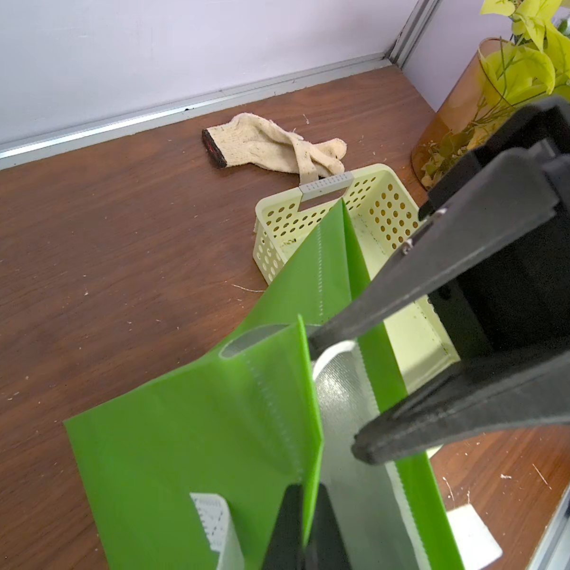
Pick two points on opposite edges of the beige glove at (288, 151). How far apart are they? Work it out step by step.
Actual size ≈ 20.7 cm
Opposite edges: (202, 133), (340, 162)
Apparent size = sqrt((340 - 202)^2 + (162 - 133)^2) = 141 px
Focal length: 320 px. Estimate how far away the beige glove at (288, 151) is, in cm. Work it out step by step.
Distance = focal length * actual size / apparent size = 320 * 20.7 / 141 = 47.0 cm
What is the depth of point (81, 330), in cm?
32.8
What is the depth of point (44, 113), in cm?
37.7
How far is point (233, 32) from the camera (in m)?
0.438
